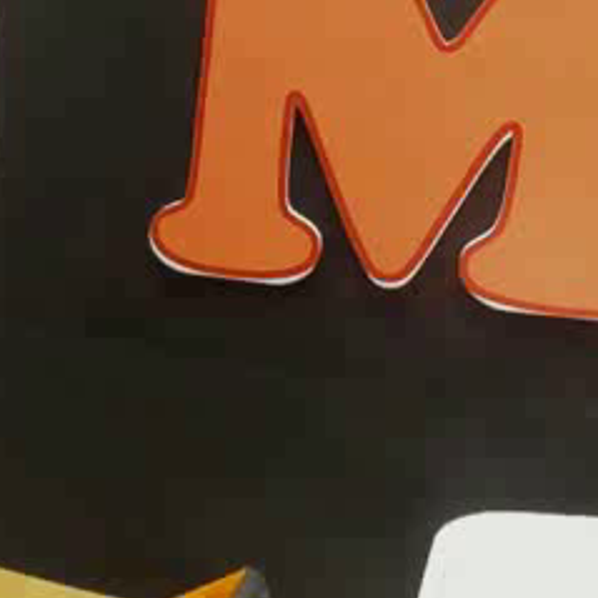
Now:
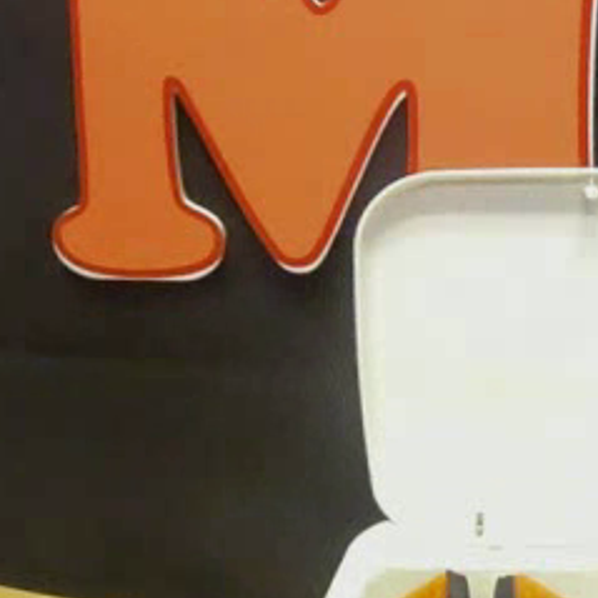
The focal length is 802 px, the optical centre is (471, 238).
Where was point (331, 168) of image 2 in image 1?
[432, 195]
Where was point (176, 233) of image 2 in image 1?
[273, 238]
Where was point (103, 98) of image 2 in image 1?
[225, 103]
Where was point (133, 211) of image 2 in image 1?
[235, 212]
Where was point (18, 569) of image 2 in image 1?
[34, 552]
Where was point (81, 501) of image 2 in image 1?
[117, 490]
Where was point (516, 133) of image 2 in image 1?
out of view
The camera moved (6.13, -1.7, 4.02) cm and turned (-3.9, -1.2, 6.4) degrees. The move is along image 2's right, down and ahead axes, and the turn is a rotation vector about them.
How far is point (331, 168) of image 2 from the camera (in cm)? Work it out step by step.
Same point in image 1: (432, 195)
Lens distortion: too large to triangulate
Estimated depth ~ 45.5 cm
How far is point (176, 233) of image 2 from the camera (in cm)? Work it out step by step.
Same point in image 1: (273, 238)
Lens distortion: too large to triangulate
Estimated depth ~ 46.4 cm
